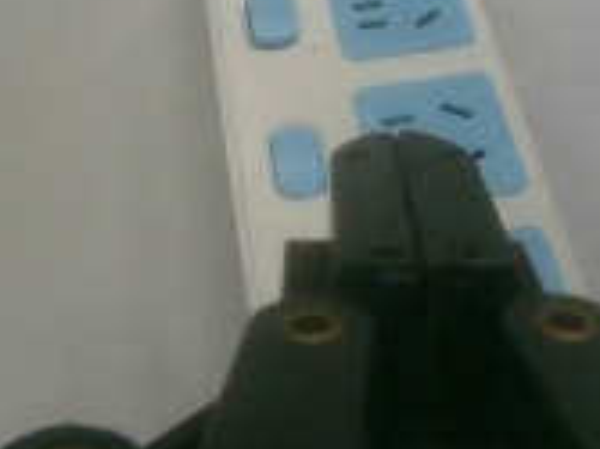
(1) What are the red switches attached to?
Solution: The switches are blue, on a power strip.
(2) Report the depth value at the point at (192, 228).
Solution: Approximately 0.204 meters
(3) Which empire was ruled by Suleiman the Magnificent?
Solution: The Ottoman Empire
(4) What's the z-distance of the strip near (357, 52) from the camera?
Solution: Approximately 0.190 meters
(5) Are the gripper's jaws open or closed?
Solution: Closed, or nearly so.
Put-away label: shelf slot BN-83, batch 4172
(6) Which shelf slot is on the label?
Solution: BN-83
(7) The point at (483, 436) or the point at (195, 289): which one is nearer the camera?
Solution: The point at (483, 436)
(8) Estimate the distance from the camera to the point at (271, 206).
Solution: Approximately 0.175 meters
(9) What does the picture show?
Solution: A dark robotic gripper is held over a white power strip with blue sockets and switches on a plain pale surface.
